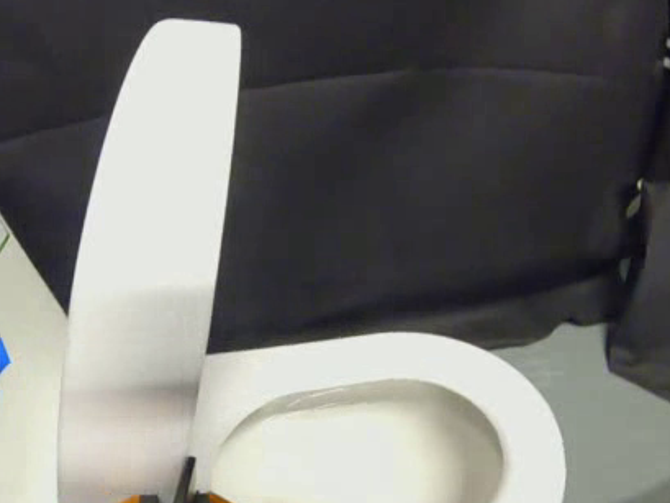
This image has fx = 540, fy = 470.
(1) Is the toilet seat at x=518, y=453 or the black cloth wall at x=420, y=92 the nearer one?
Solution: The toilet seat
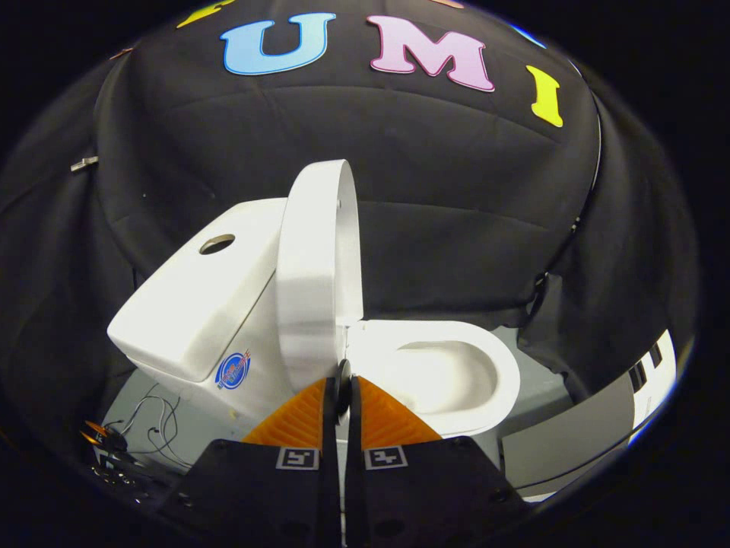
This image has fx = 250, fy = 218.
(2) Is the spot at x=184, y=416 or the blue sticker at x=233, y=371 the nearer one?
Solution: The blue sticker at x=233, y=371
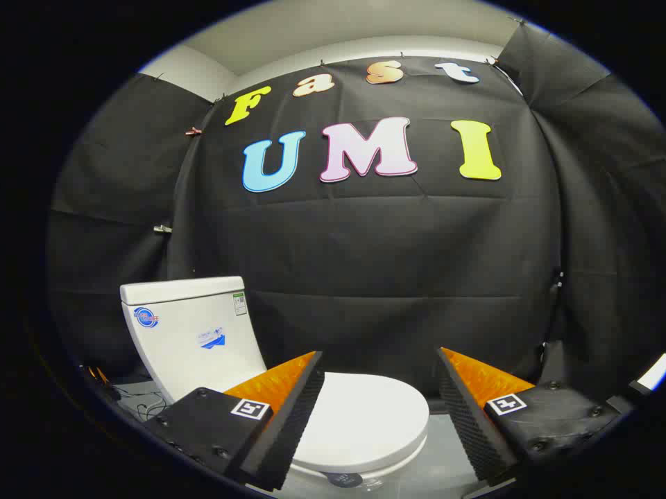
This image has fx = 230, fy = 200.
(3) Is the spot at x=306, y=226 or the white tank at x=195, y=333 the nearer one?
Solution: The white tank at x=195, y=333
